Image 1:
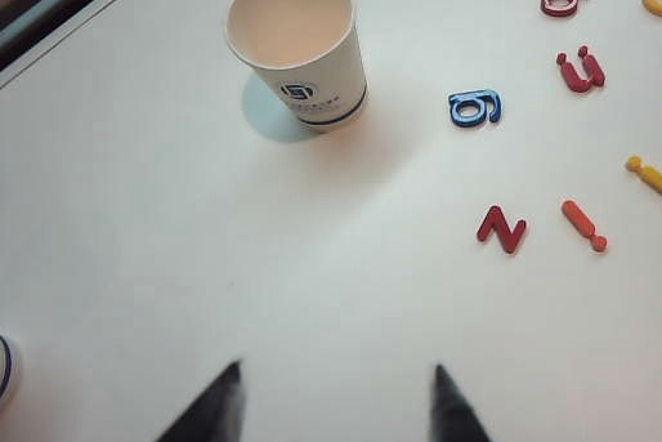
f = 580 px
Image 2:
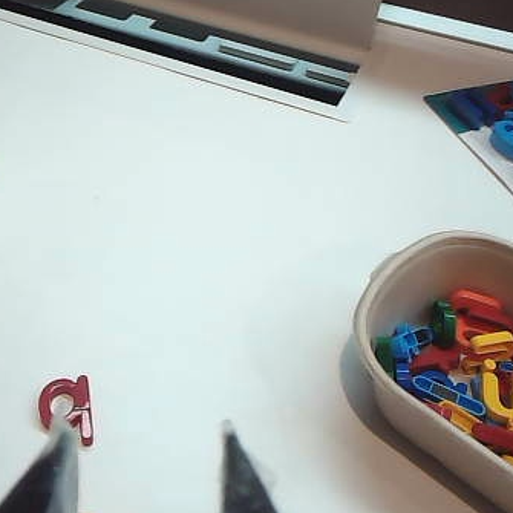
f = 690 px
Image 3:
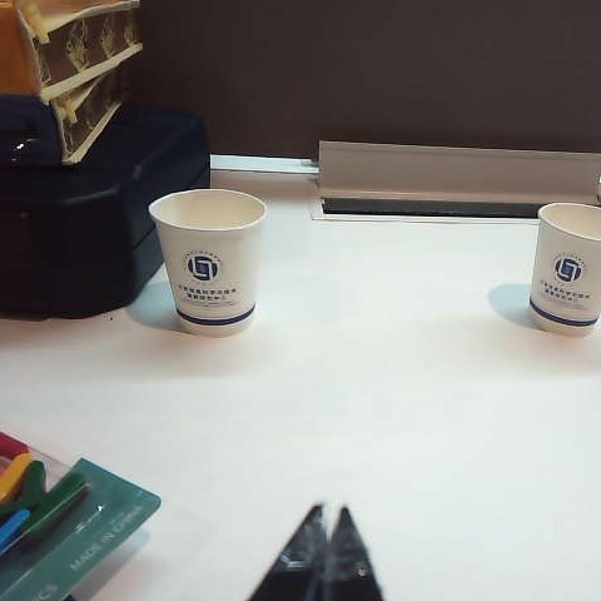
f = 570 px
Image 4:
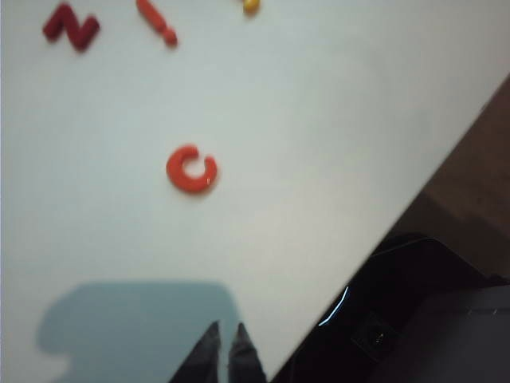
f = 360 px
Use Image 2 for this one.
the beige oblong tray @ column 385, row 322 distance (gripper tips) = 25.0cm
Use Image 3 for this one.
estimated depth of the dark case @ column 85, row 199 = 36.9cm
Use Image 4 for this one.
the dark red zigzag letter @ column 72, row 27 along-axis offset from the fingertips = 14.1cm
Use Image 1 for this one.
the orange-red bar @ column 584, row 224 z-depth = 32.0cm
